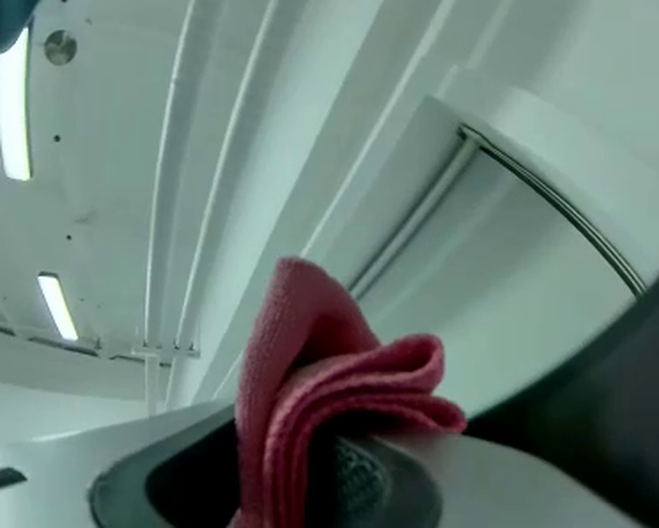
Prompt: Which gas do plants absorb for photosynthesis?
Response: Plants absorb carbon dioxide for photosynthesis.

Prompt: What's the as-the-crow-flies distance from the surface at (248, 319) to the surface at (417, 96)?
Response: approx. 124.6 cm

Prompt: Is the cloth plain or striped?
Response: Plain

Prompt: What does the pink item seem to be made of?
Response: It seems to be made of soft fabric.

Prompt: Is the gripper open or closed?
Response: Closed

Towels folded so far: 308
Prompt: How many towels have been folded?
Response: 308 towels have been folded so far.

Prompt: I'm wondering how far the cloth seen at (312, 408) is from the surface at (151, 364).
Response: approx. 236.8 cm

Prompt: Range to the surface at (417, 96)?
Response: approx. 61.6 cm

